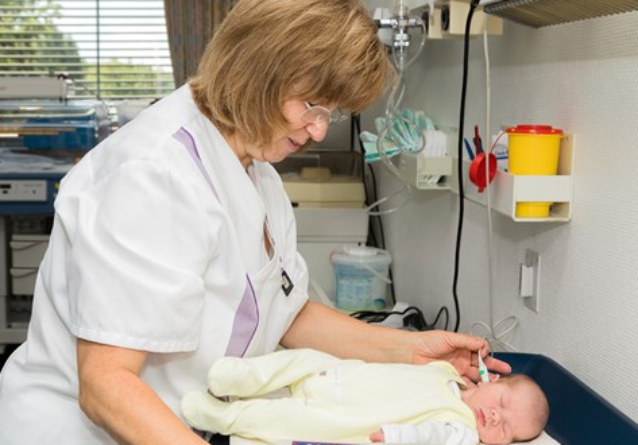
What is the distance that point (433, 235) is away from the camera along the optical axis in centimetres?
259

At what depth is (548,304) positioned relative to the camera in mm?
1781

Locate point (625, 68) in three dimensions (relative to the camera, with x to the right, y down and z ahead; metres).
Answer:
(0.48, -0.24, 1.46)

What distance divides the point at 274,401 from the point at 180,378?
145 millimetres

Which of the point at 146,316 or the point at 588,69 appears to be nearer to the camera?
the point at 146,316

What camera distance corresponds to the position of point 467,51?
205 cm

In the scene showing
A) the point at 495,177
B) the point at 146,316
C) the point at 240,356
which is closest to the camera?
the point at 146,316

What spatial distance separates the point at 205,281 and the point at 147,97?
3.89 m

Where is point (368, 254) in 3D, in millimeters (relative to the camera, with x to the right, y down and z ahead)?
(157, 100, 2949)

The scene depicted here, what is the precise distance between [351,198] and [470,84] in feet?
3.53

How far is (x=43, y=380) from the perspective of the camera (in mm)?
1404

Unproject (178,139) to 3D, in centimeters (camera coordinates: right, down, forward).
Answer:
(-20, -12, 132)

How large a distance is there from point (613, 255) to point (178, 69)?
3.75 metres

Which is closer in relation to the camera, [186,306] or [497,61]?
[186,306]

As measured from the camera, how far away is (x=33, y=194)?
13.3 ft

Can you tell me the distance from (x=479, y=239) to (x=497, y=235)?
0.11 m

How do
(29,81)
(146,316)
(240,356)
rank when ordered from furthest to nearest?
(29,81) > (240,356) > (146,316)

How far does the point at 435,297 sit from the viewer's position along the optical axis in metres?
2.57

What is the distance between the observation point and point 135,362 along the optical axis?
1.24 metres

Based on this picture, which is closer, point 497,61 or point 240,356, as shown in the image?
point 240,356

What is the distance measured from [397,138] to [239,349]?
1010mm

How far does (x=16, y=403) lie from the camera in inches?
55.6

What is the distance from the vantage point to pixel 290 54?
1.31 metres
